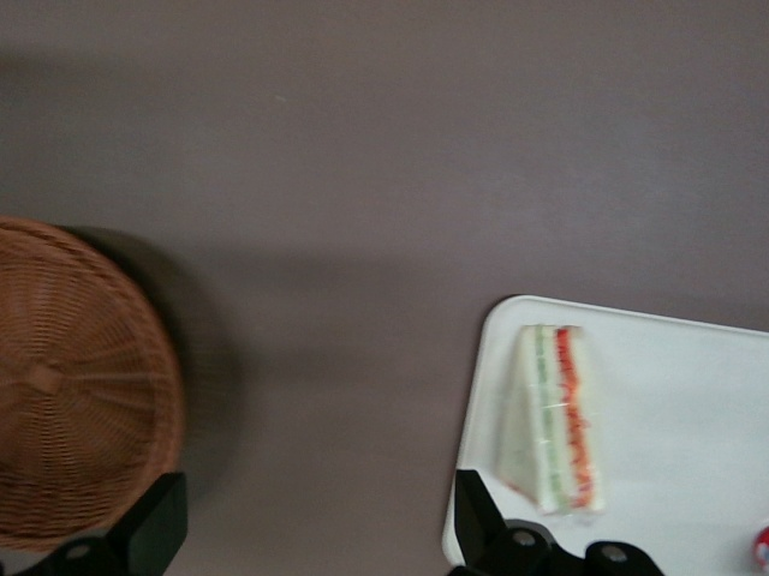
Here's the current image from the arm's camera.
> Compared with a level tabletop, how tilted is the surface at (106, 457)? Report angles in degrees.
16 degrees
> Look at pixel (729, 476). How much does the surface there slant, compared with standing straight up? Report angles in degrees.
90 degrees
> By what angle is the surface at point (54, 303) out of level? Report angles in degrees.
7 degrees
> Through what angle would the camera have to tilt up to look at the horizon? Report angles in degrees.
83 degrees
